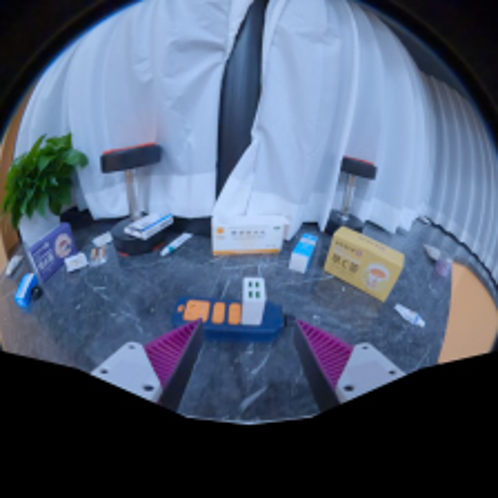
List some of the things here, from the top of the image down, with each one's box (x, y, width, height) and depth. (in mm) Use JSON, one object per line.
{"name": "black stand", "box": [325, 211, 40, 25], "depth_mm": 600}
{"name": "small white box", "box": [124, 213, 49, 27], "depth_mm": 419}
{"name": "small white box", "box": [211, 216, 78, 40], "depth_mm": 460}
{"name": "black stand", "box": [111, 218, 58, 38], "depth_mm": 414}
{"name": "yellow box", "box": [325, 227, 80, 75], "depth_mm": 366}
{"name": "small white box", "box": [93, 231, 20, 16], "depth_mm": 489}
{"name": "blue white box", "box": [289, 233, 29, 40], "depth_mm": 416}
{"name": "white tube", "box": [160, 233, 31, 23], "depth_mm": 502}
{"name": "small white box", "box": [242, 278, 25, 47], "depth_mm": 241}
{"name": "blue power strip", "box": [171, 298, 114, 44], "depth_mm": 268}

